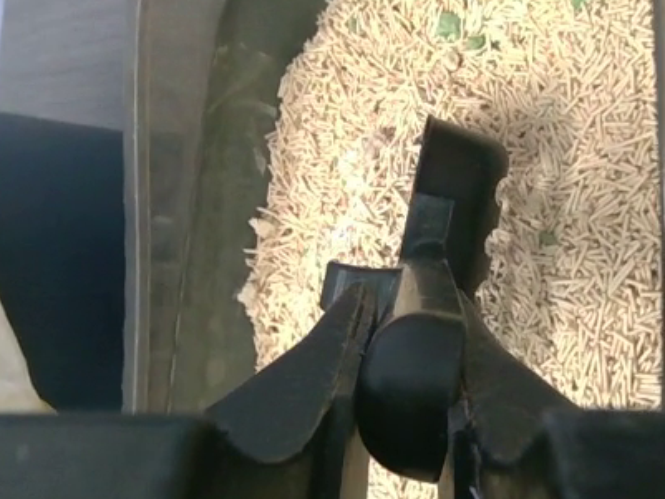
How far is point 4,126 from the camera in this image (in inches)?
15.06

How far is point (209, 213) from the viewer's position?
32.1 cm

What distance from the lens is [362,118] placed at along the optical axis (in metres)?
0.31

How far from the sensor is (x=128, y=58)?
26.9 cm

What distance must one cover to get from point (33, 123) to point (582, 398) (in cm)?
32.4

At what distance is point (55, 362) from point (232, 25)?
169 millimetres

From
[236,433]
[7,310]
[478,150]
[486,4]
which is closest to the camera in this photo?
[236,433]

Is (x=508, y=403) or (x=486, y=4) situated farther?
(x=486, y=4)

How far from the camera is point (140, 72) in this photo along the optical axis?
0.880ft

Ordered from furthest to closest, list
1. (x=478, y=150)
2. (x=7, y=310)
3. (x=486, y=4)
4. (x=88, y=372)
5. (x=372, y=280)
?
(x=88, y=372)
(x=7, y=310)
(x=486, y=4)
(x=478, y=150)
(x=372, y=280)

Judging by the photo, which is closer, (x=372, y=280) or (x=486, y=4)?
(x=372, y=280)

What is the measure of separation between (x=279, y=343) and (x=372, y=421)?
23.9cm

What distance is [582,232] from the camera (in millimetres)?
226

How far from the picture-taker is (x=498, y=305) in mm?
250

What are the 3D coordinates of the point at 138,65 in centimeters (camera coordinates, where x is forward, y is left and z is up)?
(26.7, 6.9, 6.7)

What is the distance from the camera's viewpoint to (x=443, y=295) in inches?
4.91

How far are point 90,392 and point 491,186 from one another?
0.23 meters

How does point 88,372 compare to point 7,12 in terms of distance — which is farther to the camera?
point 7,12

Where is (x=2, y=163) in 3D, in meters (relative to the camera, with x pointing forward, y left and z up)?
(0.359, 0.155, 0.042)

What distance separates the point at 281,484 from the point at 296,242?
0.909 feet

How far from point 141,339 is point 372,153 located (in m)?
0.12

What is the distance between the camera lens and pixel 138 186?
0.918ft

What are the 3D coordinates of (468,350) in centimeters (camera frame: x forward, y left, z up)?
(10.3, -2.0, -1.5)
